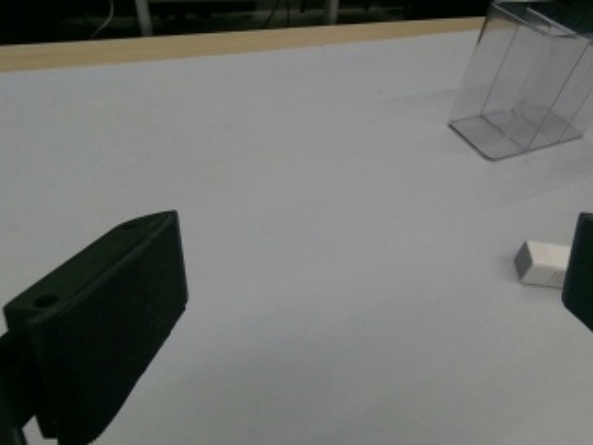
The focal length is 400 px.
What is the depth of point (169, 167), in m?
0.27
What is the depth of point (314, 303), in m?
0.21
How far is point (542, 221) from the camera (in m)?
0.28
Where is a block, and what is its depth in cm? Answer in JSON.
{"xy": [542, 264], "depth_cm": 22.9}
